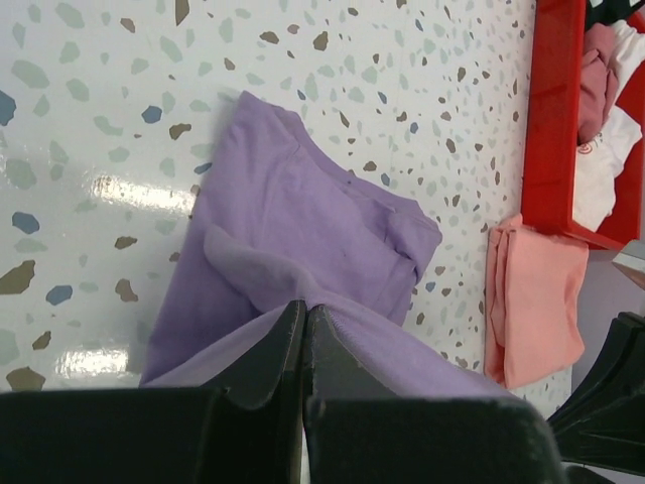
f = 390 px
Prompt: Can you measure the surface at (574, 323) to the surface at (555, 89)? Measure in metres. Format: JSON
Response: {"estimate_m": 0.376}

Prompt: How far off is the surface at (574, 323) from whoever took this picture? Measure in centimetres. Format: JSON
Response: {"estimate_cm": 64.8}

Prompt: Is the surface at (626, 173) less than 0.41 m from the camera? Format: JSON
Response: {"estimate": false}

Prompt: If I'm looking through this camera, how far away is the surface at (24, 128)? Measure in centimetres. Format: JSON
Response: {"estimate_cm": 25.1}

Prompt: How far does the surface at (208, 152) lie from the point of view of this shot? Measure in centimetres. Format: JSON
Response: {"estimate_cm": 32.2}

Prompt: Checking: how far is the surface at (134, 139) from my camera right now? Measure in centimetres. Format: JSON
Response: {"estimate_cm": 28.9}

